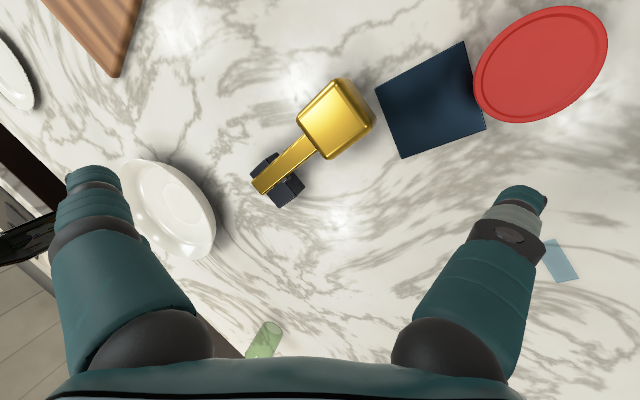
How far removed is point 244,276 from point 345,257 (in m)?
0.31

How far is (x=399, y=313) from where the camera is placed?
482 millimetres

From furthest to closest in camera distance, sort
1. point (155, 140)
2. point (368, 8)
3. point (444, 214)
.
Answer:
1. point (155, 140)
2. point (444, 214)
3. point (368, 8)

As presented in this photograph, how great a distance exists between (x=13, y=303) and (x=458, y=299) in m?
2.39

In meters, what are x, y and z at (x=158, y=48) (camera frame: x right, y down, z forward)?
(-0.271, -0.254, 0.389)

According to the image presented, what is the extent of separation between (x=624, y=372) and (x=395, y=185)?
472 millimetres

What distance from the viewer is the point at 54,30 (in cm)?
45.1

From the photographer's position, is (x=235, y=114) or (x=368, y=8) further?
(x=235, y=114)

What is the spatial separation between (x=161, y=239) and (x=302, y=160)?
48.8cm

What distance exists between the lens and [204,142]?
1.477ft

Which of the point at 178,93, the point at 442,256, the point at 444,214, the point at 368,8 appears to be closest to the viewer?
the point at 368,8

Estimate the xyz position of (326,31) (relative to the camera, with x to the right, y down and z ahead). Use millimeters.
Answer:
(8, -214, 294)

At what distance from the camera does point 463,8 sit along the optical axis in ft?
0.79

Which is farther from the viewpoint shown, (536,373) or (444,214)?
(536,373)

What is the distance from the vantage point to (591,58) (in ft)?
0.63

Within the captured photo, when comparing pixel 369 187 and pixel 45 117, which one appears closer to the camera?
pixel 369 187

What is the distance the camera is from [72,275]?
4.9cm

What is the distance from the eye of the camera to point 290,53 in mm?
321

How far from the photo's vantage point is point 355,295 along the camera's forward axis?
0.50 m

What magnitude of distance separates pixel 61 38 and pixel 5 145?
128.1cm

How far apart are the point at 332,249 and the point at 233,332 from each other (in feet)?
1.96

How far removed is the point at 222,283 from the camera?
0.68 meters

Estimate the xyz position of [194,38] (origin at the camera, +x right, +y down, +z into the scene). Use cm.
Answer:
(-19.4, -25.0, 35.9)
